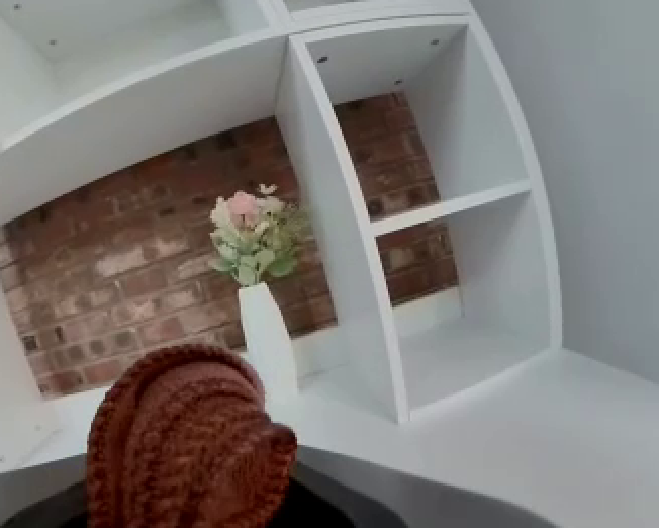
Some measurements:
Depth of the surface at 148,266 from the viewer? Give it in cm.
It's roughly 57.2 cm from the lens.
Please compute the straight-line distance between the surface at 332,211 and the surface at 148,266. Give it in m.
0.411 m
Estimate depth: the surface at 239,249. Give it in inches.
I'd estimate 17.5 in.
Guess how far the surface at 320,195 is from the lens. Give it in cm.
46.9 cm, roughly.
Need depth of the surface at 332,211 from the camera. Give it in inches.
It's roughly 17.6 in from the lens.
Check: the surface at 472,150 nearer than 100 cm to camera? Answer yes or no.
yes
